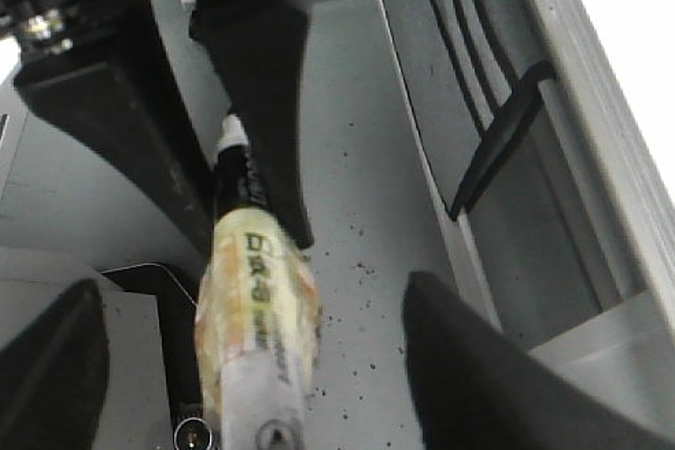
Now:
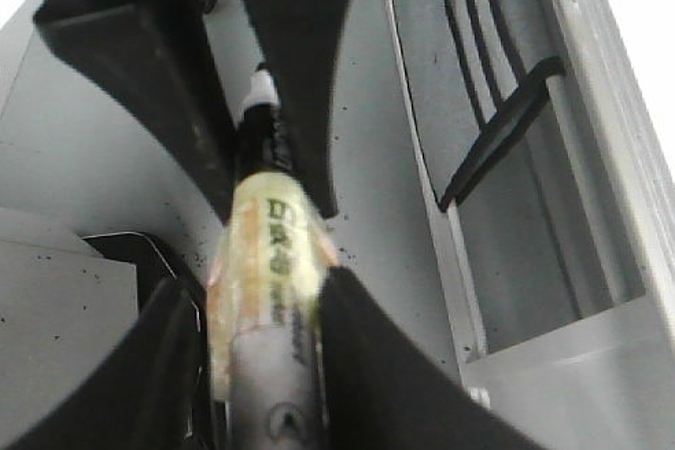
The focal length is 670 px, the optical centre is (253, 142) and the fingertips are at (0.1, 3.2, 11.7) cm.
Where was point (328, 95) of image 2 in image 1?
[294, 134]
